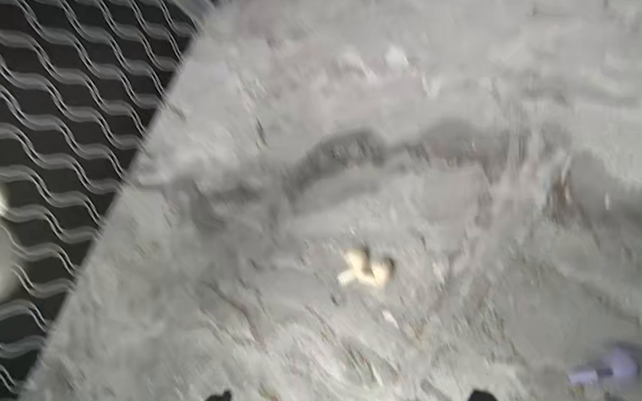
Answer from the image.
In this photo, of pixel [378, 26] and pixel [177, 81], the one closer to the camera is pixel [378, 26].
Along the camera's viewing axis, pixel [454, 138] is 0.328 m out.
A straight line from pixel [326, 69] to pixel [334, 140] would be 0.105 m long.
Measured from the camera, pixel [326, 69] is 0.476 m away.
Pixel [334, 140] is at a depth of 0.417 m.
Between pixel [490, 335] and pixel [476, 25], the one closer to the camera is pixel [490, 335].
